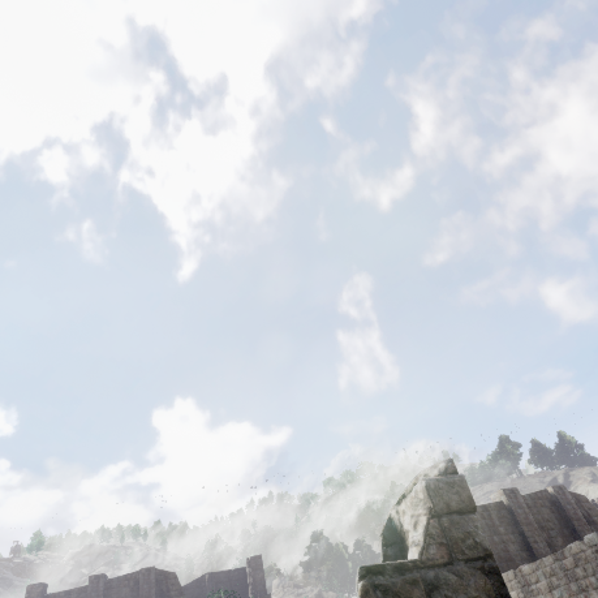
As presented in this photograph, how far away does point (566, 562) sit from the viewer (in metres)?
17.1

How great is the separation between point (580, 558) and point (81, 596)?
3853cm

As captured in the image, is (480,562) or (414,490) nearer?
(480,562)

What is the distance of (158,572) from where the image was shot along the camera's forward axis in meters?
36.3

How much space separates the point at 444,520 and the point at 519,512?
28446 millimetres

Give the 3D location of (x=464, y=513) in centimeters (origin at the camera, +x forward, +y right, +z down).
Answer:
(358, 147, 196)

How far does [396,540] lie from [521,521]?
1081 inches

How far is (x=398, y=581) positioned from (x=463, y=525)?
85cm

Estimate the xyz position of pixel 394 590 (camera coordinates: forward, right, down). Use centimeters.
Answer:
(295, 71, 221)

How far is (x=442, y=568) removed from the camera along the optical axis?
3173mm

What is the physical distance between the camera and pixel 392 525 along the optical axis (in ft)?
14.3

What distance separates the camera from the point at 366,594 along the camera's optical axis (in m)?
2.88

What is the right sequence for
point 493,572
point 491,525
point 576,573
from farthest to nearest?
point 491,525 → point 576,573 → point 493,572

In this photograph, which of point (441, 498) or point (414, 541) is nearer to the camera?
point (414, 541)

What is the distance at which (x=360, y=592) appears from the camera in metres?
2.91

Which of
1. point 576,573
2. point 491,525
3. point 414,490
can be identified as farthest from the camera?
point 491,525

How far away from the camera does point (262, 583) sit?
1586 inches

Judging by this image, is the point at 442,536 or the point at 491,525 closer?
the point at 442,536

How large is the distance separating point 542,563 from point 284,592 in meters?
71.0

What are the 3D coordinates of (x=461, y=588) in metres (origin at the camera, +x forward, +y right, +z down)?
(3.11, 1.27, 2.30)

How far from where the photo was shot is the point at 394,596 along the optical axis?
293cm

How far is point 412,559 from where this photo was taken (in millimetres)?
3170

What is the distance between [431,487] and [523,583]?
70.9ft
